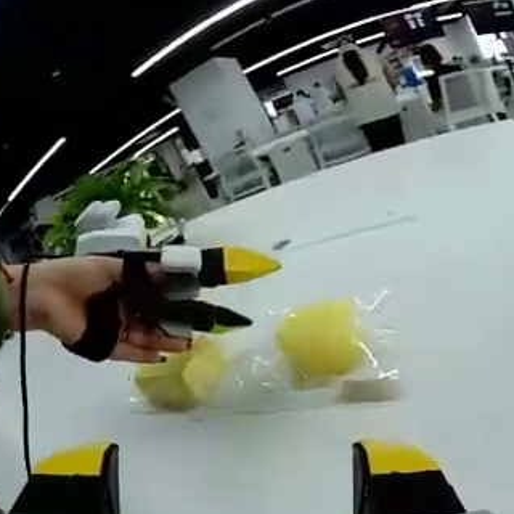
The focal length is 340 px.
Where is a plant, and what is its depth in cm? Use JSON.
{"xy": [142, 191], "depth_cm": 84.1}
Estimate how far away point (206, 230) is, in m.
1.075
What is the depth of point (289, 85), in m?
5.014
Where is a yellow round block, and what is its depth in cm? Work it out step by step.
Pixel: (320, 339)
Endpoints: (281, 348), (360, 332)
Apparent size = sqrt((360 - 281)^2 + (348 - 332)^2) = 81 px
True size: about 7.2 cm
Depth = focal length * true size / apparent size = 340 * 7.2 / 81 = 30.2 cm
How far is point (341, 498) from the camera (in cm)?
18.6
